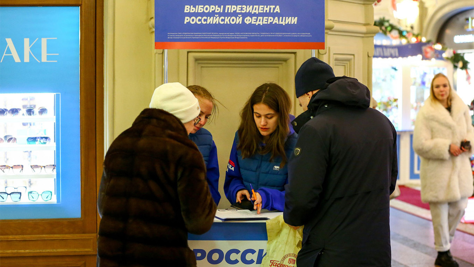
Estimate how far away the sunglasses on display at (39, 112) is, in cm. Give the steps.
Endpoints: (25, 111), (47, 111)
Actual size ≈ 15.7 cm
Size in the image = 47 − 25 = 22 px
Focal length ≈ 410 px
Depth = focal length × actual size ÷ size in the image = 410 × 15.7 ÷ 22 = 292.6 cm
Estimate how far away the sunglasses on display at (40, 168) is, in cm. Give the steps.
Endpoints: (31, 169), (55, 168)
Actual size ≈ 17.2 cm
Size in the image = √((55 − 31)² + (169 − 168)²) = 24 px
Depth = focal length × actual size ÷ size in the image = 410 × 17.2 ÷ 24 = 293.8 cm
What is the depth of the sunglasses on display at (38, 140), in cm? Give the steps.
Endpoints: (26, 141), (50, 140)
Actual size ≈ 16.9 cm
Size in the image = √((50 − 26)² + (141 − 140)²) = 24 px
Depth = focal length × actual size ÷ size in the image = 410 × 16.9 ÷ 24 = 288.7 cm
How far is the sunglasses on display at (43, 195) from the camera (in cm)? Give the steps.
Endpoints: (28, 196), (52, 195)
Actual size ≈ 17.3 cm
Size in the image = √((52 − 28)² + (196 − 195)²) = 24 px
Depth = focal length × actual size ÷ size in the image = 410 × 17.3 ÷ 24 = 295.5 cm
